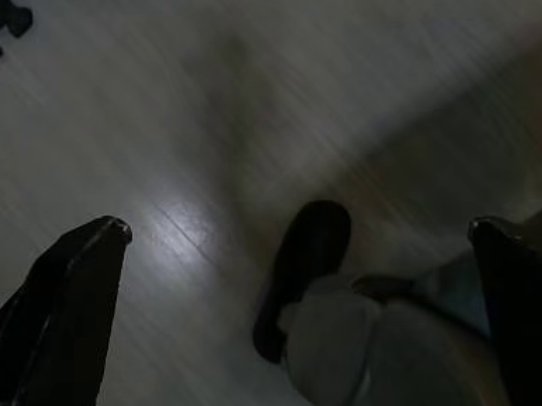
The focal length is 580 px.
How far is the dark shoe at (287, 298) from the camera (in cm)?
59.7
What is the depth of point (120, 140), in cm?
59.9
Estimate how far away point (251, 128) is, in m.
0.609
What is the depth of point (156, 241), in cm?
60.3
